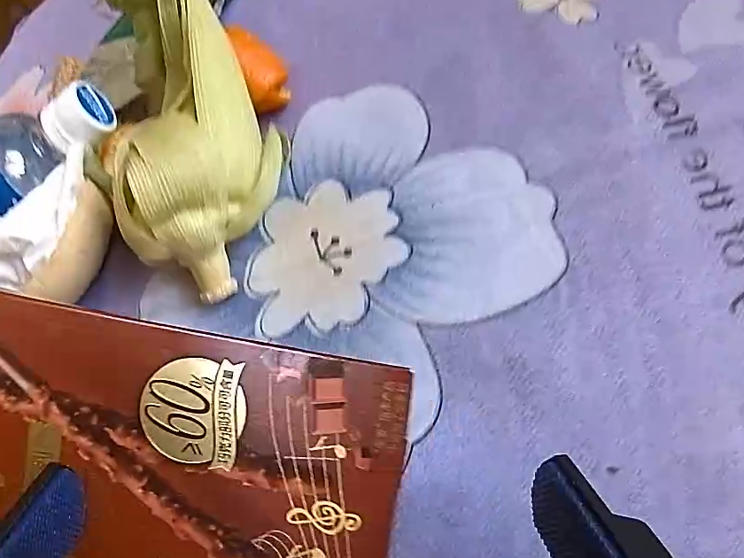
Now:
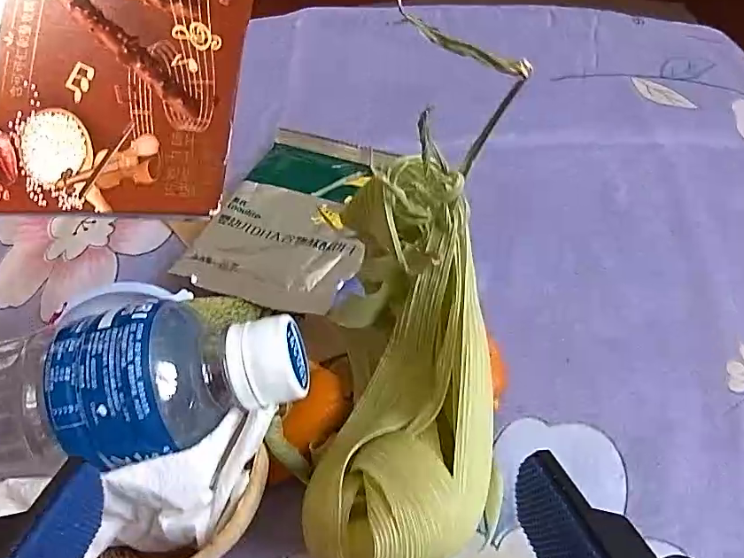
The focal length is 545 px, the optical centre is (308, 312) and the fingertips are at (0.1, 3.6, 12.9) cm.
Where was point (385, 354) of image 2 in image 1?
[166, 83]
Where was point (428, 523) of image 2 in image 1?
[175, 159]
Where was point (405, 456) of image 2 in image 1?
[158, 123]
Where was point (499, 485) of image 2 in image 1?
[293, 148]
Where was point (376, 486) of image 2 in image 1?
[133, 148]
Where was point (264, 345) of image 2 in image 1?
[61, 103]
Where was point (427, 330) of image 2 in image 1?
[177, 44]
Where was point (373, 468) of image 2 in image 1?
[132, 138]
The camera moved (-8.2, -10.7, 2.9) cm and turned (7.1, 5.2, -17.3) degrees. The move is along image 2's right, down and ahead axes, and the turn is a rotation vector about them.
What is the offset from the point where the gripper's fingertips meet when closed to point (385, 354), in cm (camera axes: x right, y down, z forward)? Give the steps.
In image 1: (166, 83)
Lens distortion: too large to triangulate
Depth by eye: about 19.8 cm
Right of the camera = (x - centre x) * depth / focal length = (385 - 308) * 19.8 / 545 = 2.8 cm
Down from the camera = (y - centre y) * depth / focal length = (354 - 312) * 19.8 / 545 = 1.5 cm
From the fingertips = (right, down, depth) - fingertips = (2.8, 1.5, 19.8) - (0.1, 3.6, 12.9) = (2.7, -2.1, 6.9) cm
If I closed now, would that point be between the fingertips? no
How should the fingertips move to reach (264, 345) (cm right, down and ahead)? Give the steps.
In image 1: (61, 103)
Lens distortion: too large to triangulate
Depth by eye: about 17.6 cm
Right of the camera = (x - centre x) * depth / focal length = (264 - 308) * 17.6 / 545 = -1.4 cm
Down from the camera = (y - centre y) * depth / focal length = (345 - 312) * 17.6 / 545 = 1.1 cm
From the fingertips = (right, down, depth) - fingertips = (-1.4, 1.1, 17.6) - (0.1, 3.6, 12.9) = (-1.5, -2.5, 4.7) cm
If I closed now, would that point be between the fingertips? no
